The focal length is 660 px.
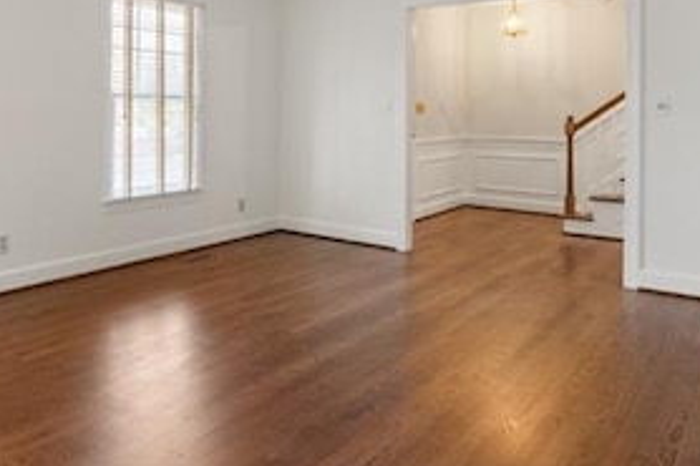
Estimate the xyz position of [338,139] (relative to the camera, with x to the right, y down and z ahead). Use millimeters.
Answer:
(-148, -916, 6496)

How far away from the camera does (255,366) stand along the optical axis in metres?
3.35

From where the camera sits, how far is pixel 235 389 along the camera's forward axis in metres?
3.07

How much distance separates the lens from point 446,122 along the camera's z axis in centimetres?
920

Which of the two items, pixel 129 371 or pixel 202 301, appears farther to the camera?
pixel 202 301

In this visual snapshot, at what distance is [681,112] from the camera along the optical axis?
513 centimetres

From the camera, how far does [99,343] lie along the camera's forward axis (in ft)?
11.3

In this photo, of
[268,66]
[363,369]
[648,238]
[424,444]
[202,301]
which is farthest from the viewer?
[268,66]

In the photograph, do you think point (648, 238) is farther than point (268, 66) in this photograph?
No

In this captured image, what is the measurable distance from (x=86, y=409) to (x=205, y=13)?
3.99 metres

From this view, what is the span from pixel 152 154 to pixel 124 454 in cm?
334

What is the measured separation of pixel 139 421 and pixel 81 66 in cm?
288

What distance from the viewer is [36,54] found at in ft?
13.4

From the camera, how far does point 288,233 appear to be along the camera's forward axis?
22.6 feet

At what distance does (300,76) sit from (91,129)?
257 centimetres

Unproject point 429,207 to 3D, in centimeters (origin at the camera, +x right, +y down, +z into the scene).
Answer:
(86, -36, 857)

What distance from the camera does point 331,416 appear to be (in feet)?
9.56

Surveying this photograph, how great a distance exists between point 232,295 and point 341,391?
61.6 inches

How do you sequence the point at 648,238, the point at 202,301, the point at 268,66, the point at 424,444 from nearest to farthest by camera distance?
1. the point at 424,444
2. the point at 202,301
3. the point at 648,238
4. the point at 268,66

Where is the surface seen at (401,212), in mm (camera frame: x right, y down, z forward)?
(393, -216, 6286)

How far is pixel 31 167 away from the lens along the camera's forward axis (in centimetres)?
419

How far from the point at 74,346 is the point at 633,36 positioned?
14.2 ft

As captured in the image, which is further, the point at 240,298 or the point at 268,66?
the point at 268,66
